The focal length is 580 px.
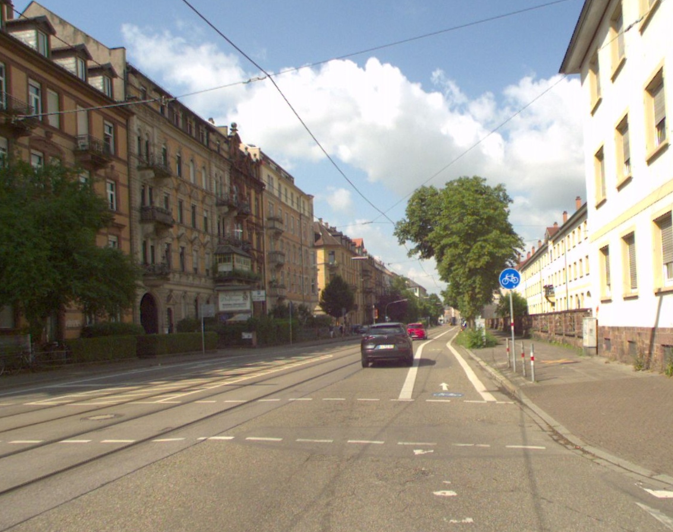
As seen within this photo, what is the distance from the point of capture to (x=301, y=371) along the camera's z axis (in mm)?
19118

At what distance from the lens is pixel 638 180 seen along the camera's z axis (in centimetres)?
1370

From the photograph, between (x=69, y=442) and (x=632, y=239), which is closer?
(x=69, y=442)

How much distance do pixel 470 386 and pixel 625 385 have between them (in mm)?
3817

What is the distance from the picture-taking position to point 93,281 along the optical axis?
25.1 meters

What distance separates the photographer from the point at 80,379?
2117 centimetres

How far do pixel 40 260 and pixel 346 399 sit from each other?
17890 mm

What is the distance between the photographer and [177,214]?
152 feet

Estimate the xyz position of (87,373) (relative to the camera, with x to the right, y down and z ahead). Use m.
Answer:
(-9.43, 4.15, 22.93)

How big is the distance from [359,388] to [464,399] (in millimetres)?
3023

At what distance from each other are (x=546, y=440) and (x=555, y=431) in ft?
2.48

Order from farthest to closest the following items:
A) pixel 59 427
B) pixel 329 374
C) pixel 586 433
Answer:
pixel 329 374
pixel 59 427
pixel 586 433

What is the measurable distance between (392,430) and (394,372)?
9.27 meters

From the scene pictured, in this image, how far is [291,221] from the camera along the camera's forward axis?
247 feet

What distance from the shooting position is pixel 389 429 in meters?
7.94

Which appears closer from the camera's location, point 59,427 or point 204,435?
point 204,435

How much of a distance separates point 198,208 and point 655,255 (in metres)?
41.8

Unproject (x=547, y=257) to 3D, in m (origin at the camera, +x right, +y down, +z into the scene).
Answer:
(26.45, -0.94, 69.51)

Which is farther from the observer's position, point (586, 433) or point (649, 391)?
point (649, 391)

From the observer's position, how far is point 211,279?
168 ft

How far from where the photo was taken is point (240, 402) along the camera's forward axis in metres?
11.8

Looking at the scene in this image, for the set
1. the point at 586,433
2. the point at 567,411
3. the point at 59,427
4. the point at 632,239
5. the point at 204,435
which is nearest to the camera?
the point at 586,433

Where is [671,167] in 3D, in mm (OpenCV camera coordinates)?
(6954, -2006, 11491)
